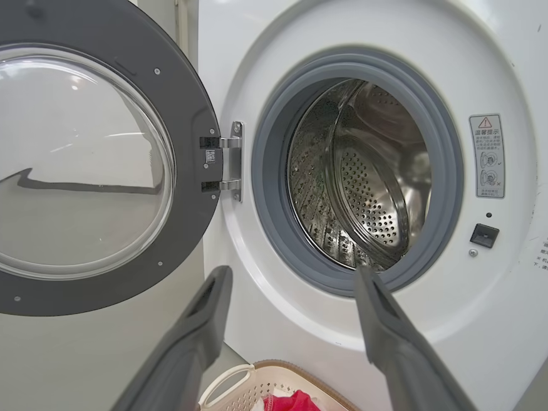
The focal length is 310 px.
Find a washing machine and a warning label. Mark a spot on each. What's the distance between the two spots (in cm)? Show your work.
Washing machine: pixel (451, 102), depth ≈ 31.0 cm
Warning label: pixel (485, 124), depth ≈ 29.5 cm
Offset in the image plane ≈ 3.7 cm
Depth offset = 31.0 - 29.5 = 1.5 cm
Distance = √(offset in the image plane² + depth offset²) = √(3.7² + 1.5²) = 4.0 cm
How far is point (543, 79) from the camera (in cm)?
24.5
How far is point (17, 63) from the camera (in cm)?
33.2
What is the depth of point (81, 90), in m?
0.37
